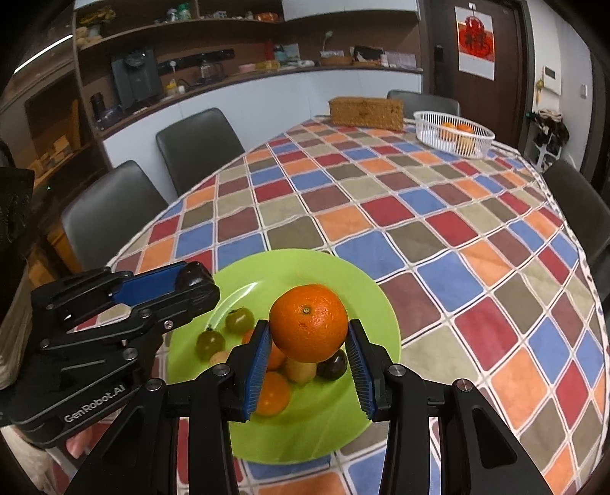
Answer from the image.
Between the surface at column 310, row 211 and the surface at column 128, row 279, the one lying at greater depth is the surface at column 310, row 211.
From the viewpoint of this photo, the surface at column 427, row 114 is 58.6 centimeters away.
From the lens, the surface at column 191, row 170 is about 84.7 centimeters away.
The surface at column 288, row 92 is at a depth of 133.9 centimeters.
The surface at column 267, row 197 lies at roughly 40.9 centimeters from the camera.
